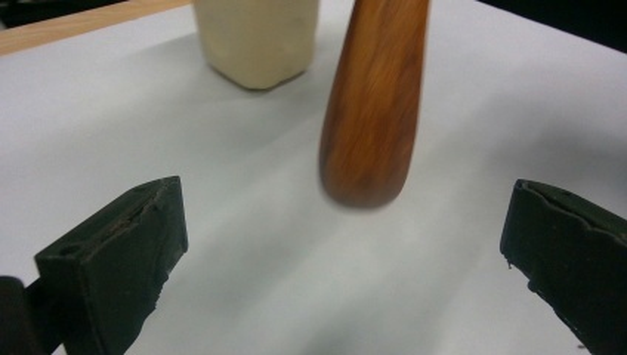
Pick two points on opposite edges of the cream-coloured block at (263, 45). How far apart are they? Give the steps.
True size ≈ 9.6 cm
Opposite edges: (201, 45), (314, 45)
Size in the image = 314 - 201 = 113 px
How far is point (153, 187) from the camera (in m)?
0.080
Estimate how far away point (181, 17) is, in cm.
36.0
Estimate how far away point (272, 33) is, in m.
0.239
